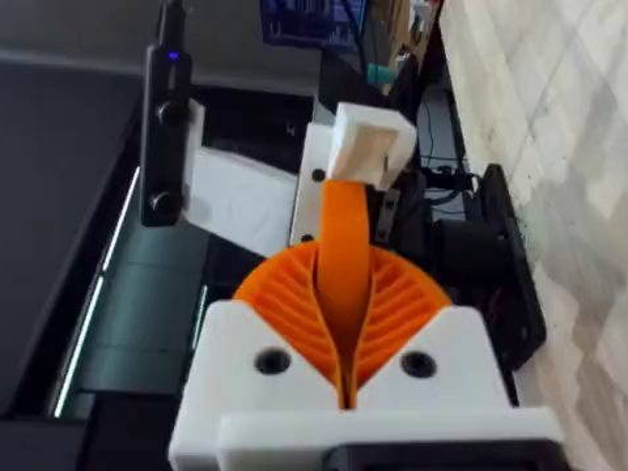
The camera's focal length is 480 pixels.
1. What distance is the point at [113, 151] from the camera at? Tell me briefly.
Roughly 3.15 m from the viewpoint.
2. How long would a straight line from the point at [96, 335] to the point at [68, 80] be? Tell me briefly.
1.76 m or so.
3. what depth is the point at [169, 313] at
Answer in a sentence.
I'd say 3.28 m.
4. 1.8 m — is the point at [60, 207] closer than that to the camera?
Nope.
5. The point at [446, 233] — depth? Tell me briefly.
0.43 m.
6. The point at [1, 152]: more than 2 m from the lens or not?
Yep.
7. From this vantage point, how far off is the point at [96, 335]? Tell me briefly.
Depth: 3.15 m.
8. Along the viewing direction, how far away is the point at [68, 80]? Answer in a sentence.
It's about 3.37 m away.
